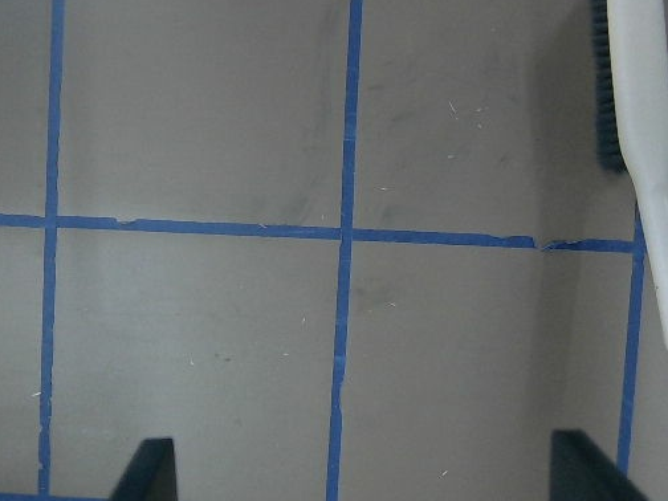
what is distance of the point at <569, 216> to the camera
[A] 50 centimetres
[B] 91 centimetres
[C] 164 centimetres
A
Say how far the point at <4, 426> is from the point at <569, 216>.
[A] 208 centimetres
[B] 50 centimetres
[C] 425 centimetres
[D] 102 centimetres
B
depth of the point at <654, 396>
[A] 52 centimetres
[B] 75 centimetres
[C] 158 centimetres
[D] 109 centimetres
A
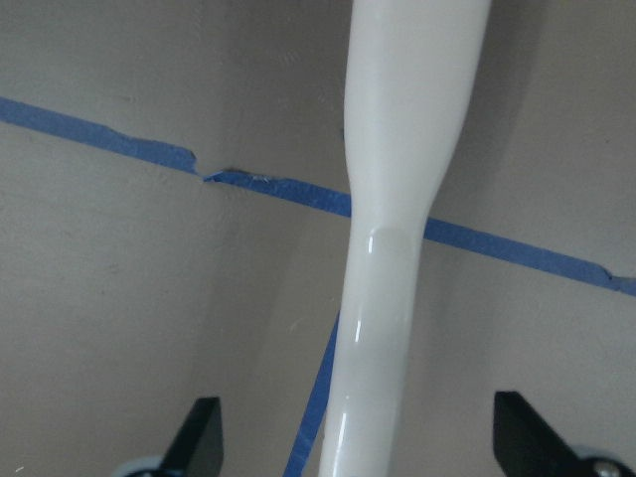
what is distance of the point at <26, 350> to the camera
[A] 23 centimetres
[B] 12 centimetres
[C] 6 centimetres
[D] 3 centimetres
A
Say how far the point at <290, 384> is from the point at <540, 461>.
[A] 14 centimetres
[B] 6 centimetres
A
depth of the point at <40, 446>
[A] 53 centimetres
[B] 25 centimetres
B
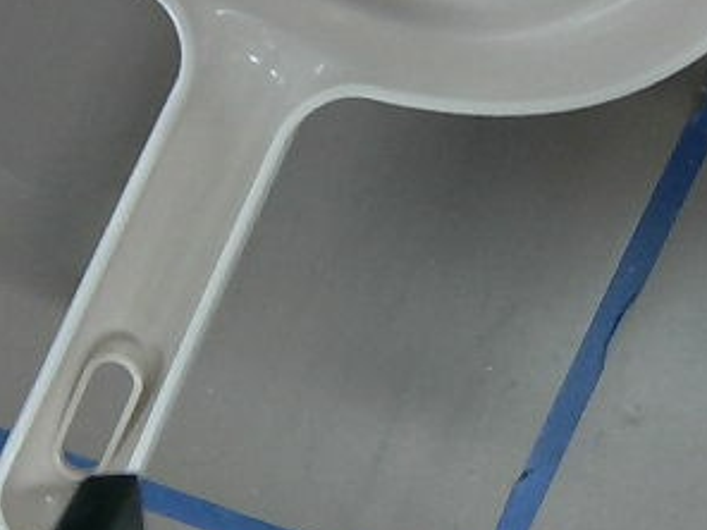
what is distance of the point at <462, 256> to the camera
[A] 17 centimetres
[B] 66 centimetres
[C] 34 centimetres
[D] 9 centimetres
C
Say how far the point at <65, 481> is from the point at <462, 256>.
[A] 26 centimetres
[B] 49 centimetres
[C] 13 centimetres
C
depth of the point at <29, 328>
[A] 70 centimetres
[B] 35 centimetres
B
